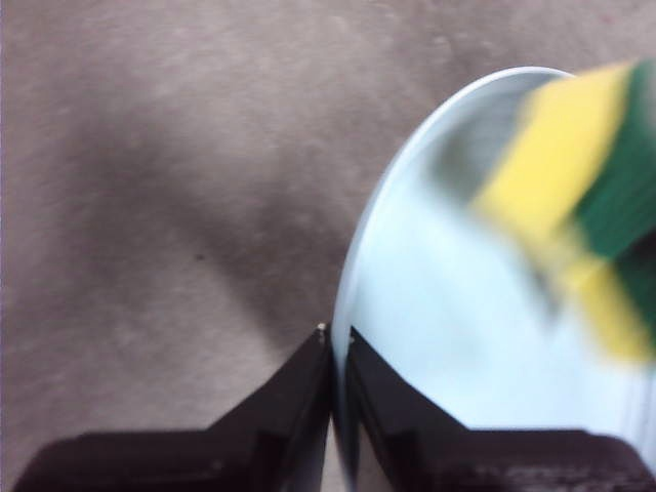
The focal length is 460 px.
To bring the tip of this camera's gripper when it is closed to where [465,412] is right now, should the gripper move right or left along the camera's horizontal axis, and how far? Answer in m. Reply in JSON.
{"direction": "right", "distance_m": 0.047}

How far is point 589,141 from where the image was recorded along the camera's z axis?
0.162 meters

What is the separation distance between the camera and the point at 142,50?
294mm

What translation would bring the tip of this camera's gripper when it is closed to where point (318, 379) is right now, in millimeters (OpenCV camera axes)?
(-4, 2, -32)

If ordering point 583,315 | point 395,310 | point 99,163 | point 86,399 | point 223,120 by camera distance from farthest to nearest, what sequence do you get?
point 223,120 → point 99,163 → point 86,399 → point 583,315 → point 395,310

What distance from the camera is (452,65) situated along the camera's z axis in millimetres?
350

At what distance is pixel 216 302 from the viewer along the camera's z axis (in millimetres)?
264

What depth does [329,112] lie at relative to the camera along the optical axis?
0.314 m

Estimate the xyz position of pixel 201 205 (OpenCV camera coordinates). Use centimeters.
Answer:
(-8.0, -2.4, 27.6)

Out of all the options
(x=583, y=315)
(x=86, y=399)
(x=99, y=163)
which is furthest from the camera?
(x=99, y=163)

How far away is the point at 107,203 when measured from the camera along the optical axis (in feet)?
0.869

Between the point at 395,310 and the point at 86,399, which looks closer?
the point at 395,310

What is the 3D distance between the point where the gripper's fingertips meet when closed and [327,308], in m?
0.145

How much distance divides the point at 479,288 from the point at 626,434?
0.100m

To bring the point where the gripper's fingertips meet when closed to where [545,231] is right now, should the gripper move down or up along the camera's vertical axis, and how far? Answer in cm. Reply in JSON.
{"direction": "up", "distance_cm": 3.3}

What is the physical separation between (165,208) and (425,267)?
6.73 inches

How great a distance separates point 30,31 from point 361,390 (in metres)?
0.312

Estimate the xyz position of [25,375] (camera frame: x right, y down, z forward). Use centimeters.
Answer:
(-15.8, 6.6, 23.7)

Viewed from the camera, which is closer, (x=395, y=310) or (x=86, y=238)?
(x=395, y=310)

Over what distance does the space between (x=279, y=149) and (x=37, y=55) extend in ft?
0.501

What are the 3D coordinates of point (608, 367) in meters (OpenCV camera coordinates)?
(0.121, 0.054, 0.208)

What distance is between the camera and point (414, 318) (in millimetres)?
160

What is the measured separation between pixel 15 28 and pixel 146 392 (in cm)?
23.1

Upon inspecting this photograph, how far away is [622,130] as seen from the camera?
156mm

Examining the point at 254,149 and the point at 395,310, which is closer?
the point at 395,310

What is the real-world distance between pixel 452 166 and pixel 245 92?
0.592 ft

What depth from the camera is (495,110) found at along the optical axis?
0.575 ft
